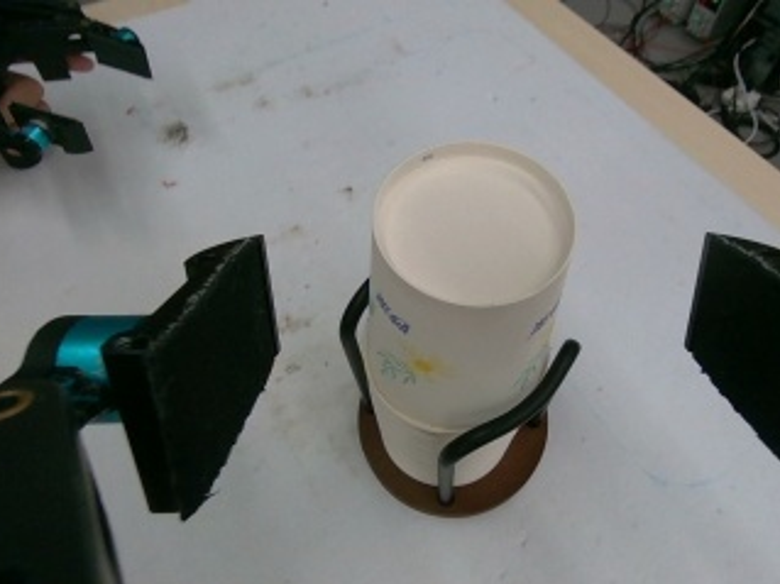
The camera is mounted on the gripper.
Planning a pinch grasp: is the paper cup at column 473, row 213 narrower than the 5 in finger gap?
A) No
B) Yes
B
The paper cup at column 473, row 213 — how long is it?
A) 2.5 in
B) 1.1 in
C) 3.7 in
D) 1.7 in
C
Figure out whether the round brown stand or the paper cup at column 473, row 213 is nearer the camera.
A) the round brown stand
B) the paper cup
B
